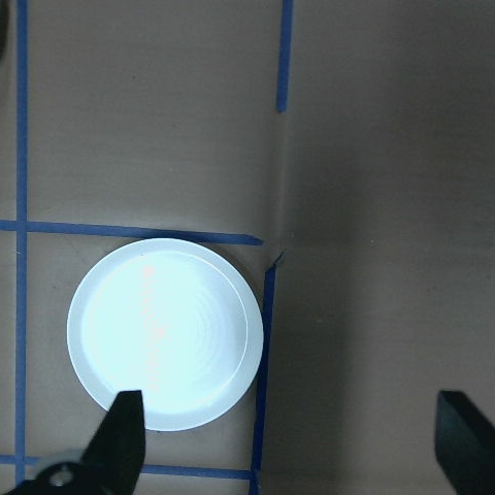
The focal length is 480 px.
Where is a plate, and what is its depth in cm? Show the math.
Position in the image: (165, 320)
Edges: (76, 291), (255, 374)
Size in the image = sqrt((255 - 76)^2 + (374 - 291)^2) = 197 px
Real size: about 18.5 cm
Depth = focal length * real size / size in the image = 480 * 18.5 / 197 = 45.1 cm
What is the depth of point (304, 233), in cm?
45.0
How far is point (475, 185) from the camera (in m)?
0.443
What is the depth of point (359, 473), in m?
0.478
